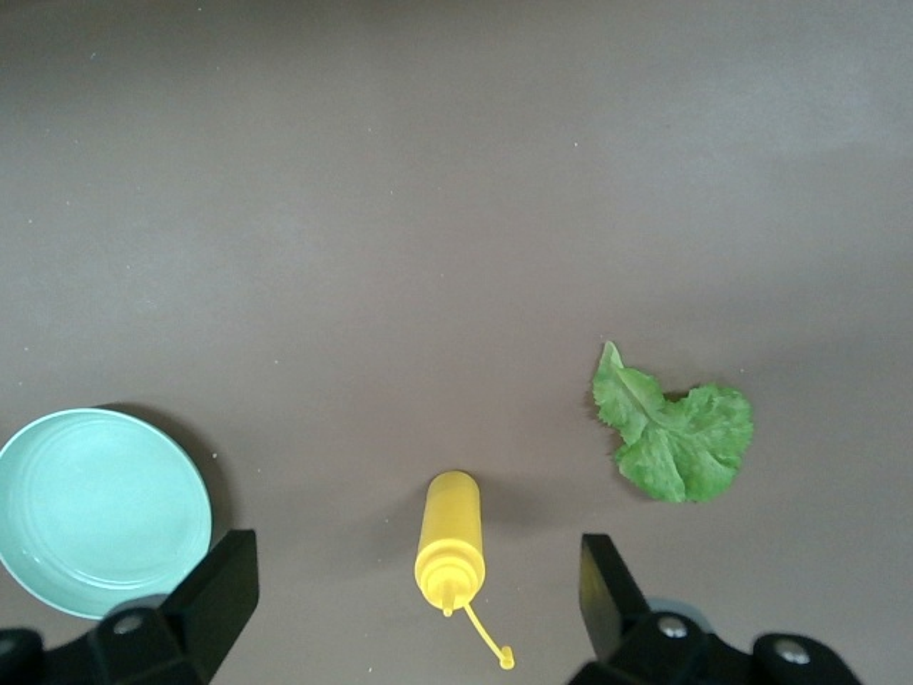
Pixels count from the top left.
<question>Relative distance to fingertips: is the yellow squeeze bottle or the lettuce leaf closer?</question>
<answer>The yellow squeeze bottle.</answer>
